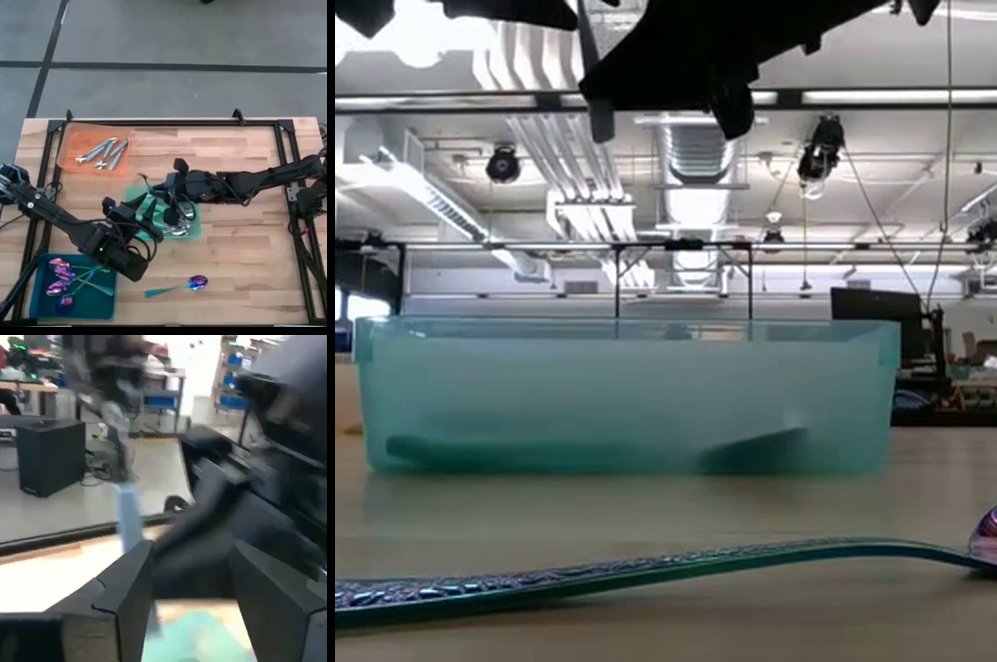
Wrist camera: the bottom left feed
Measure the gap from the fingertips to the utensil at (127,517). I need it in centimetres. Close to 3.3 centimetres.
